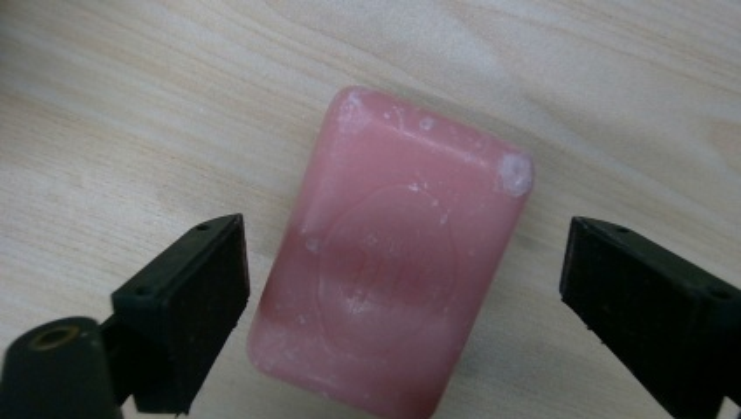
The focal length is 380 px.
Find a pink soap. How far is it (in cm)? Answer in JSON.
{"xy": [390, 254], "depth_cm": 8.8}
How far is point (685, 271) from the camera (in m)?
0.065
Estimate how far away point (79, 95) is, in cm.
11.5
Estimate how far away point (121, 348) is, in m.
0.060
